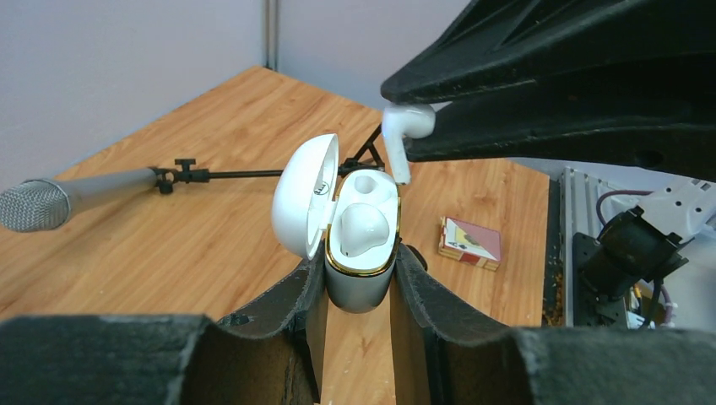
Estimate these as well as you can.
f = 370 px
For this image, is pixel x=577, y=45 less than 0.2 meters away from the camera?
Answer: Yes
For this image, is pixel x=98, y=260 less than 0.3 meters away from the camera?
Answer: No
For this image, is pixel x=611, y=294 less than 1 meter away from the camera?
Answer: Yes
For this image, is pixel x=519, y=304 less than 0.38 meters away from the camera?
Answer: No
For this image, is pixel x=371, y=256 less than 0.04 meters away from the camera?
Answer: No
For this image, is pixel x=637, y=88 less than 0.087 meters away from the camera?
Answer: No
